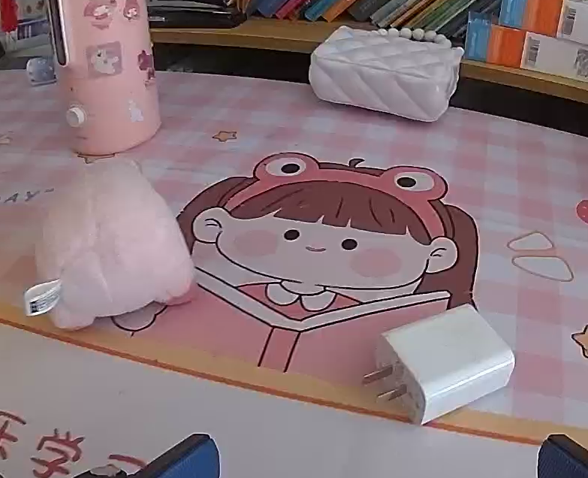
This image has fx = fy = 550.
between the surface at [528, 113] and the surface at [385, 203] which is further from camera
The surface at [528, 113].
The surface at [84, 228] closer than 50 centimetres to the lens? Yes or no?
Yes.
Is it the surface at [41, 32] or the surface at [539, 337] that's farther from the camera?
The surface at [41, 32].
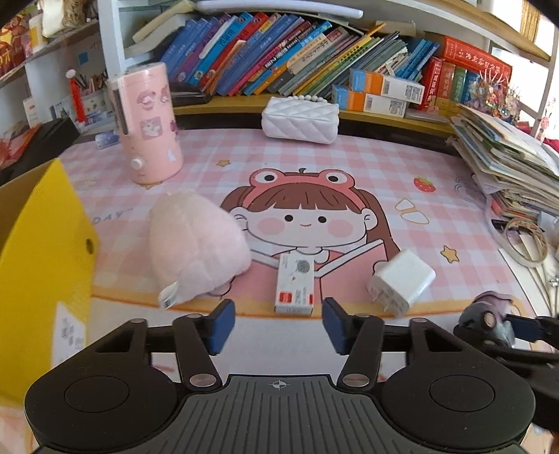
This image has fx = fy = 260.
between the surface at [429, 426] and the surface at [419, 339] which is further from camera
The surface at [419, 339].
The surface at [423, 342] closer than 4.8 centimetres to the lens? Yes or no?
No.
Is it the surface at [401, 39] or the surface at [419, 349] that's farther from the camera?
The surface at [401, 39].
